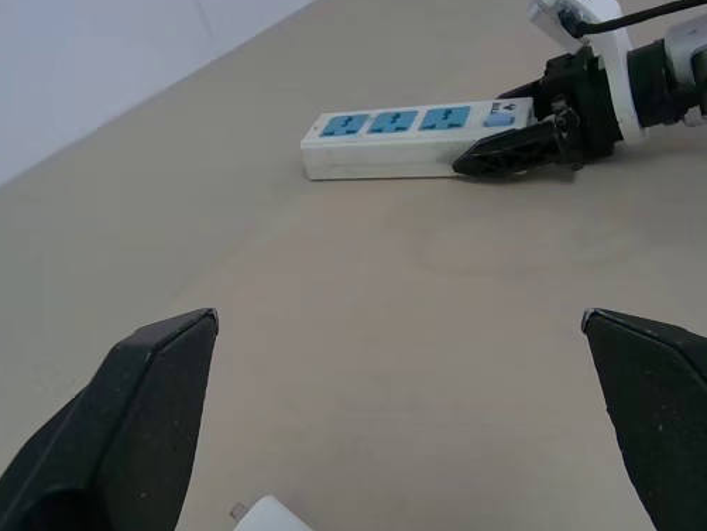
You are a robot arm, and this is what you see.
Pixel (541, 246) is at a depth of 348 millimetres.
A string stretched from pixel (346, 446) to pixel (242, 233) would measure 226 millimetres.
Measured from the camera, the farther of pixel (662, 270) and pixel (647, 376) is pixel (662, 270).
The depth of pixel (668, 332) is 82 millimetres.
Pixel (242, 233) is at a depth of 443 millimetres.
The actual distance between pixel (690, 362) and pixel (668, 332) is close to 10 millimetres.
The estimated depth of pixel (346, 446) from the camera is 267 millimetres.
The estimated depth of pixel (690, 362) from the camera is 73 millimetres.
